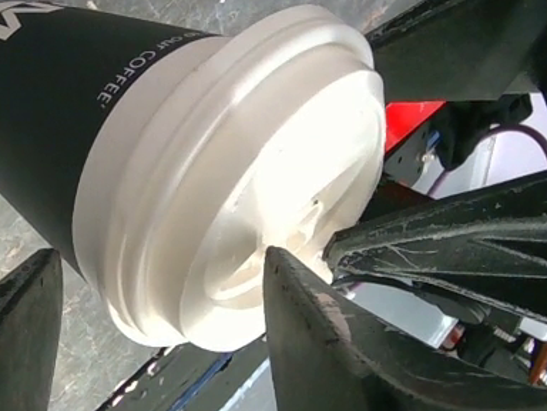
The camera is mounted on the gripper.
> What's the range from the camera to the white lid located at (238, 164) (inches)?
The camera is 5.0 in from the white lid located at (238, 164).
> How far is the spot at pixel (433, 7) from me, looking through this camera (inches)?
Roughly 6.9 in.
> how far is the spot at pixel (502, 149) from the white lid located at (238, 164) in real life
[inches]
It comes to 26.7 in.
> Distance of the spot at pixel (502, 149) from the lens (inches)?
About 29.5 in from the camera.
